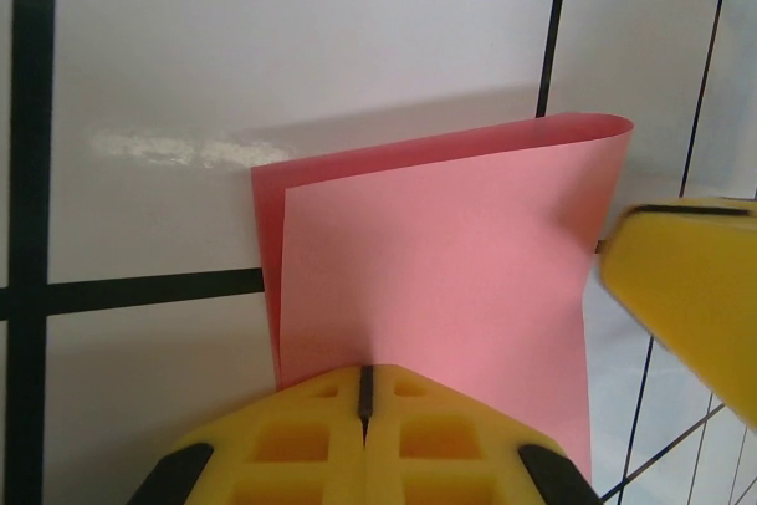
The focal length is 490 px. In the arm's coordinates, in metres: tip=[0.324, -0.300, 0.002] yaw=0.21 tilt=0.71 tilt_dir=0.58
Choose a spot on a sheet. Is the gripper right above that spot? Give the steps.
Sheet: pixel (448, 270)
Where the gripper would land: (362, 387)
Gap right in the image ≈ 0.016 m
Gap up in the image ≈ 0.021 m
Image right, in the arm's axes = (cos(yaw), sin(yaw)) = (cos(0.21), sin(0.21)) = (0.978, 0.208)
Image up, in the arm's axes = (-sin(yaw), cos(yaw)) = (-0.208, 0.978)
Move = gap right × image right + gap up × image up = 0.016 × (0.978, 0.208) + 0.021 × (-0.208, 0.978) = (0.011, 0.024) m
Target = tip + move = (0.324, -0.300) + (0.011, 0.024) = (0.335, -0.276) m
Length of the move = √(0.011² + 0.024²) = 0.026 m
Lined up (within 0.02 m)? 0.026 ≥ 0.02, so no
